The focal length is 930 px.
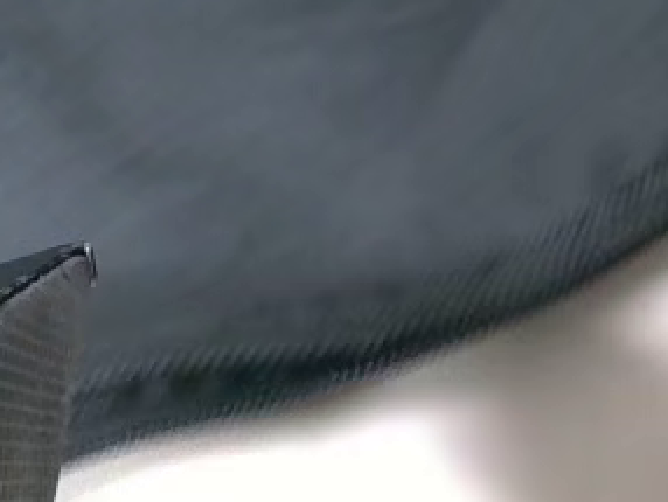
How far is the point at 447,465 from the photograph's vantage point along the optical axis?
13.5 centimetres

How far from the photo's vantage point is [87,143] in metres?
0.165

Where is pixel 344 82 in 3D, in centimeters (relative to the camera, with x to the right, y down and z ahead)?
(0.2, -2.8, 15.3)

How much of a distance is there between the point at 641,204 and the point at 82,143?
0.314ft

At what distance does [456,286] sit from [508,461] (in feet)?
0.083

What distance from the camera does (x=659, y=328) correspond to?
130 mm

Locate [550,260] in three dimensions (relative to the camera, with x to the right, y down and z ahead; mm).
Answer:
(30, 1, 131)

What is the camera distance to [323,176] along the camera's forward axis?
0.147 m

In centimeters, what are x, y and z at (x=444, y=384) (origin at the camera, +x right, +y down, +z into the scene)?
(1.6, 1.9, 13.8)

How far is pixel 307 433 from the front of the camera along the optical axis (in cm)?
14.2

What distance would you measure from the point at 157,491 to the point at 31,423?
0.066 m

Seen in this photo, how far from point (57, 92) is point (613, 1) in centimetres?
9.9

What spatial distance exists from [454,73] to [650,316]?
47mm

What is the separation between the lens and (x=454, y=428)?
136 mm

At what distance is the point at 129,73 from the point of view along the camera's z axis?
0.167m

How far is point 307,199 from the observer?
146mm

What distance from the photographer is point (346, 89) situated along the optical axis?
5.99 inches
